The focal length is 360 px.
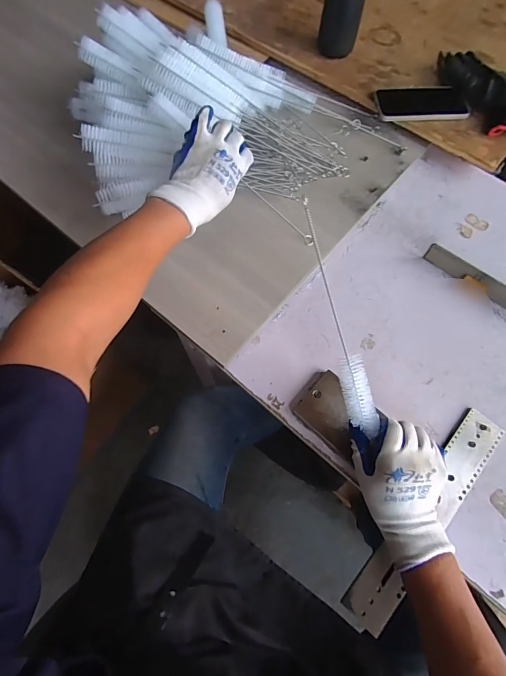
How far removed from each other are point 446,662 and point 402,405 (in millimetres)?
269

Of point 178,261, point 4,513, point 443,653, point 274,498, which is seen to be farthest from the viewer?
point 274,498

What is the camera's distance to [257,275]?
0.553m

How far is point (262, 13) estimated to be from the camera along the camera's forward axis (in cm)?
78.1

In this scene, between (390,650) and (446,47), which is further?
(446,47)

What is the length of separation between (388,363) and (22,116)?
2.741 feet

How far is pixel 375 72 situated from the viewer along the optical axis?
2.282 feet

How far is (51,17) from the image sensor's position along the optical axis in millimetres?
810

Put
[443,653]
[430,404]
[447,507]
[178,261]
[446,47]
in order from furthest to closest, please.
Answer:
[446,47]
[178,261]
[430,404]
[447,507]
[443,653]

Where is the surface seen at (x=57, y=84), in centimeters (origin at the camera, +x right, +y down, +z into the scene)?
(-41.4, -53.7, 76.1)

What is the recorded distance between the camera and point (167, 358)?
1.152 metres

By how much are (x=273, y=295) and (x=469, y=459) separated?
34.2cm

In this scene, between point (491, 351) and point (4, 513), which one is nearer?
point (4, 513)

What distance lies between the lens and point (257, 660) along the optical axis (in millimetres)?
449

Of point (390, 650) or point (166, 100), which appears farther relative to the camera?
point (166, 100)

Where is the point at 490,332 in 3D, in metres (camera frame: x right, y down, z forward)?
(0.352, -0.008, 0.532)

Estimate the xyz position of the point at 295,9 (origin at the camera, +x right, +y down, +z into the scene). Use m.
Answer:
(0.092, -0.719, 0.787)

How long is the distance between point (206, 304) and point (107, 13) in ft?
1.521

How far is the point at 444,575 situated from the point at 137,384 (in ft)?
3.081

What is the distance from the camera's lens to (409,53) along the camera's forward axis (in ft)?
2.393

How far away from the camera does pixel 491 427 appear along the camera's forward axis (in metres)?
0.480

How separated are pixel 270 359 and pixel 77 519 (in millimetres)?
838

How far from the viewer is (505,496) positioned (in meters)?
0.455
